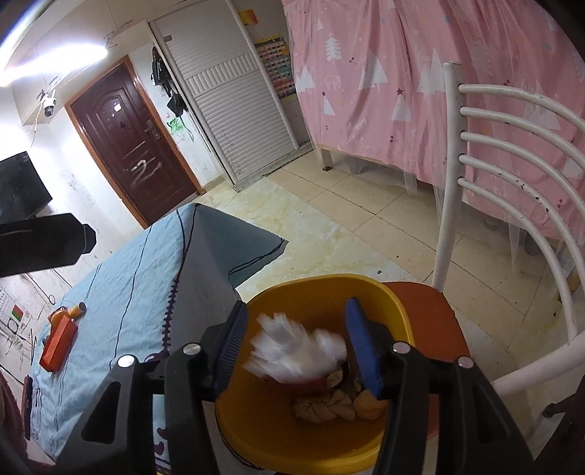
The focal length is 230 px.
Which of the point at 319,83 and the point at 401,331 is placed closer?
the point at 401,331

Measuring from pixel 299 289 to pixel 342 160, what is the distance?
71.74 inches

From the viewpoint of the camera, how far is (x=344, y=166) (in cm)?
183.8

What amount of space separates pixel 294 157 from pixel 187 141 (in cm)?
124.4

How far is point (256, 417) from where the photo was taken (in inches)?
9.31

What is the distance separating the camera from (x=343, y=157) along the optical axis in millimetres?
1904

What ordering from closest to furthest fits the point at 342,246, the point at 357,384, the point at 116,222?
the point at 357,384
the point at 342,246
the point at 116,222

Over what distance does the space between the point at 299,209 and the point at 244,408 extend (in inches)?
56.91

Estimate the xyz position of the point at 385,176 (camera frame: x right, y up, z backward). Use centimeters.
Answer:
(64.9, 43.3, -148.1)

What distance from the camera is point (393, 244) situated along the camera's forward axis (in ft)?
3.563

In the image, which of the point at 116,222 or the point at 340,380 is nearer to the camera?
the point at 340,380

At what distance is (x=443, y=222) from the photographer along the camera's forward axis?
0.337 m

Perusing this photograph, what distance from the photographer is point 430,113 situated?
79.1 centimetres

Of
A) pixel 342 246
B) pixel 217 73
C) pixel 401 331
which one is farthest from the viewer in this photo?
pixel 217 73

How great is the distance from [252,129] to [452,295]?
6.718 ft

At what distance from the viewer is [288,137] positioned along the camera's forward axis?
2.192 meters

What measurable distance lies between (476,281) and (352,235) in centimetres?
70.9

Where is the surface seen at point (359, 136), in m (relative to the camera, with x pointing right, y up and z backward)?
(0.411, 0.626, -1.283)

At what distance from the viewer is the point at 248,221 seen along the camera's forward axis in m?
1.743

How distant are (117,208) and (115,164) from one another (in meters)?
0.521

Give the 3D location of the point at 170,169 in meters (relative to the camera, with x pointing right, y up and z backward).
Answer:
(-1.416, 0.803, -2.331)

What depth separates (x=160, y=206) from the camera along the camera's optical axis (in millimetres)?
2456

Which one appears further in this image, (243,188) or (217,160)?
(243,188)
